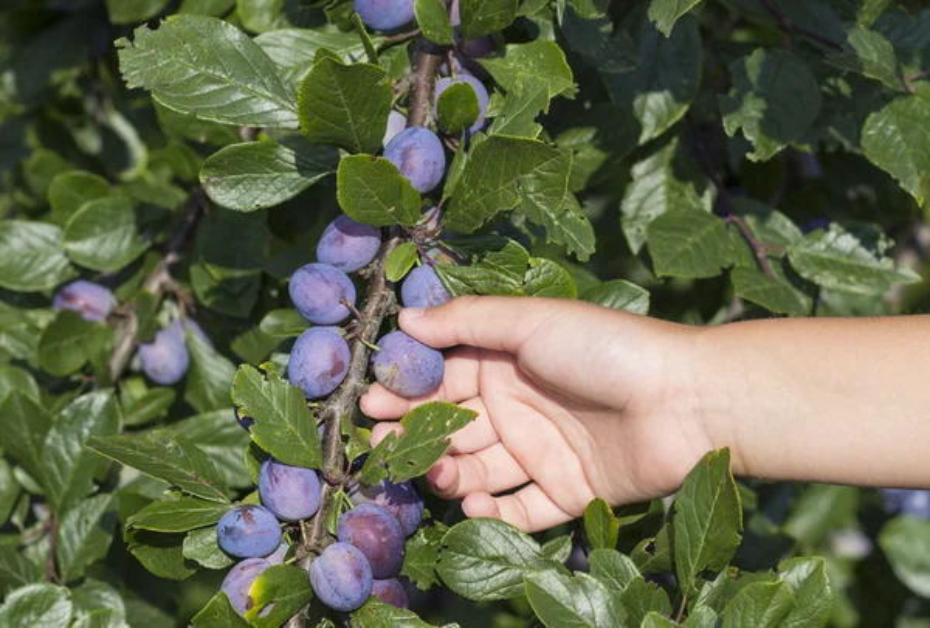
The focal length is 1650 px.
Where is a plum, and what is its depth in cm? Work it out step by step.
Location: (318, 362)
Edge pixels: (307, 397), (330, 327)
Size in the image = √((330 − 307)² + (397 − 327)²) = 74 px
Physical size ≈ 3.1 cm
Depth = focal length × physical size / size in the image = 1650 × 3.1 / 74 = 69.1 cm
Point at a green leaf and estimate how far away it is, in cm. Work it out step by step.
Location: (208, 73)
Edge pixels: (118, 41), (296, 107)
Size in the image = √((296 − 118)² + (107 − 41)²) = 190 px
Physical size ≈ 8.1 cm
Depth = focal length × physical size / size in the image = 1650 × 8.1 / 190 = 70.3 cm
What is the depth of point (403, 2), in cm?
72.7
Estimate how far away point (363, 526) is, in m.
0.667
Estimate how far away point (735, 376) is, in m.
0.745
